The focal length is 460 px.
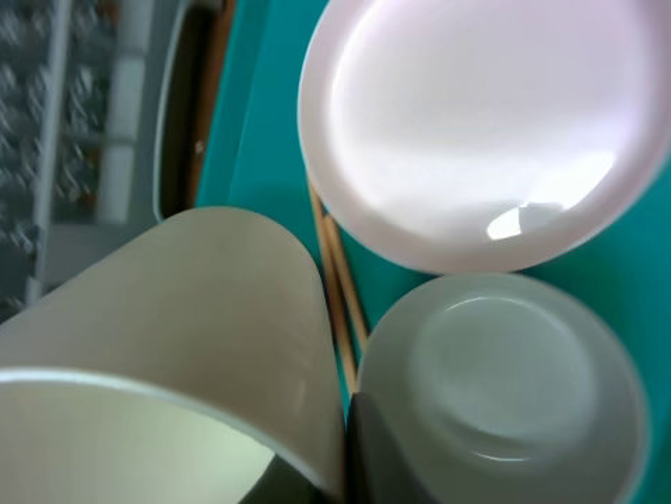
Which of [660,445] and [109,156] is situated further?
[109,156]

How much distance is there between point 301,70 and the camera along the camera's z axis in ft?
0.86

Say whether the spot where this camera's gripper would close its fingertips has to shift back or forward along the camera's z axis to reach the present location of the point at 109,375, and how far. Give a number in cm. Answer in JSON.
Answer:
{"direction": "back", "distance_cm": 3.8}

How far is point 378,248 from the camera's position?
0.793 ft

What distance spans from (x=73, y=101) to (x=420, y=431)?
0.852ft

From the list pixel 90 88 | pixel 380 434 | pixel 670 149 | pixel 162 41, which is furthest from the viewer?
pixel 162 41

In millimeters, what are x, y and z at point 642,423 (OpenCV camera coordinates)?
(124, 69, 180)

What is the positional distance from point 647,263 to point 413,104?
141mm

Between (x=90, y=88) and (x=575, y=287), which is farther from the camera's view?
(x=90, y=88)

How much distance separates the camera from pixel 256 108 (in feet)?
0.99

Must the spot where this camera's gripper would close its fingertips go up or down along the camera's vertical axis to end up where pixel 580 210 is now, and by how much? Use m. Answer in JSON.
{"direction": "up", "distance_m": 0.054}

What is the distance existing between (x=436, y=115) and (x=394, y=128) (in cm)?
2.4

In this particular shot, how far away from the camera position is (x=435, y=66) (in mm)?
245

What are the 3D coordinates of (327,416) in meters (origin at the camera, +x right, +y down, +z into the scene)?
(-0.001, 0.027, 0.076)

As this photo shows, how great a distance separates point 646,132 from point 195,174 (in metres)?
0.26

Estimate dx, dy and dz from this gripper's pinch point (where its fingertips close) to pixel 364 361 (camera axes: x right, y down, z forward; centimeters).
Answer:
(1.4, 2.0, 13.1)

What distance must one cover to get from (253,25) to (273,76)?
36 millimetres

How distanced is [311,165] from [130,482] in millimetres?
191

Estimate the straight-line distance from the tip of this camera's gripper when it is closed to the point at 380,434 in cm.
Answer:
2.4

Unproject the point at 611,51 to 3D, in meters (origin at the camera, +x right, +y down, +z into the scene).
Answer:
(0.129, -0.094, 0.208)

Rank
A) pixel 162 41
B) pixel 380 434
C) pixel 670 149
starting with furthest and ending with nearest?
pixel 162 41, pixel 670 149, pixel 380 434

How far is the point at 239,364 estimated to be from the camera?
0.219 ft

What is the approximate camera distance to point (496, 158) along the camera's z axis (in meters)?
0.23

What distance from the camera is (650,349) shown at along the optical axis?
0.21 meters

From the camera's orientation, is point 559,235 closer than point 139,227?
Yes

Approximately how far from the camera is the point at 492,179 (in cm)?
23.3

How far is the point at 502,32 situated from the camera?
0.758ft
